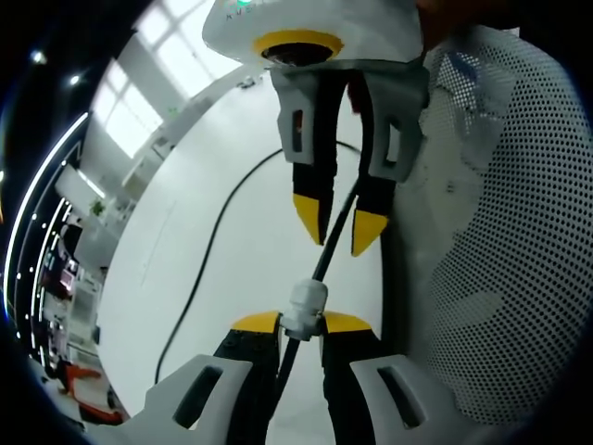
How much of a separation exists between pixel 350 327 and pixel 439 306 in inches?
5.73

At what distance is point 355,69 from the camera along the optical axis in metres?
0.07

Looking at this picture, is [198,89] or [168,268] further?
[198,89]

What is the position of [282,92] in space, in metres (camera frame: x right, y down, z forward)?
(-0.010, -0.078, 0.096)

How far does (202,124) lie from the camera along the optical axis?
107.6 cm

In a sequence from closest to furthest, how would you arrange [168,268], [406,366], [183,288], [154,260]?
[406,366], [183,288], [168,268], [154,260]

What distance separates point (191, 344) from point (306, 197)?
307 millimetres

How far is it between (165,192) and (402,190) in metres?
0.81

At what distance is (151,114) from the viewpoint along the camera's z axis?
209.2 cm

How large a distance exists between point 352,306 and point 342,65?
0.695 ft

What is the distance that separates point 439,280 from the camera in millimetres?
169

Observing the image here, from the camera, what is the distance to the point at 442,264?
0.574 ft

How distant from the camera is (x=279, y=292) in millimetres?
243

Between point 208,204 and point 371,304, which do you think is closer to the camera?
point 371,304

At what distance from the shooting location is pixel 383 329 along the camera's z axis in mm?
170

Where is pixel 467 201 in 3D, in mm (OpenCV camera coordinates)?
(213, -30, 180)

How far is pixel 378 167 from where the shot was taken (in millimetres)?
95
